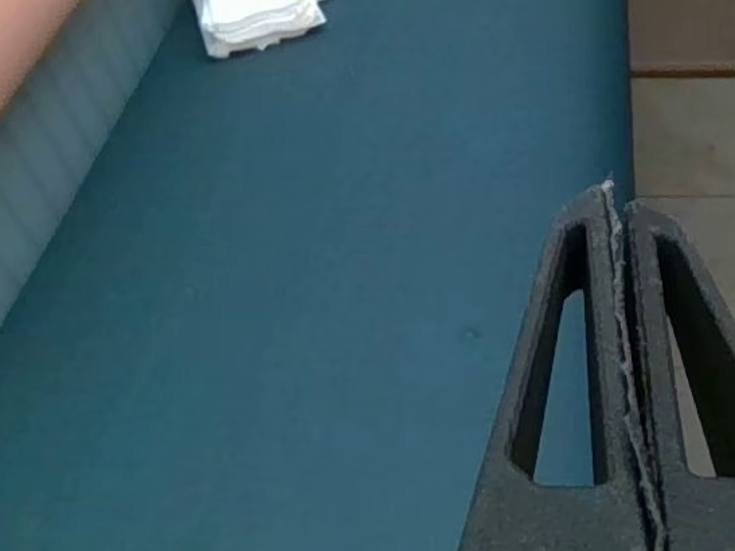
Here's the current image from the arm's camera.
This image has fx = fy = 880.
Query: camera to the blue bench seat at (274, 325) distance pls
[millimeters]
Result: It's roughly 778 millimeters from the lens.
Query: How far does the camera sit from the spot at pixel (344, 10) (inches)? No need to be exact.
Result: Roughly 43 inches from the viewpoint.
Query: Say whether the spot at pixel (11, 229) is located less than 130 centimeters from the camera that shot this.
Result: yep
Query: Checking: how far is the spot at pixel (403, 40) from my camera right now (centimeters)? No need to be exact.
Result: It's roughly 103 centimeters from the lens.
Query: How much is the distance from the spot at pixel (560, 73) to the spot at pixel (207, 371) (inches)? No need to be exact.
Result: 19 inches or so.
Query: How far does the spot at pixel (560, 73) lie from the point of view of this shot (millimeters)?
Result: 932 millimeters or so.
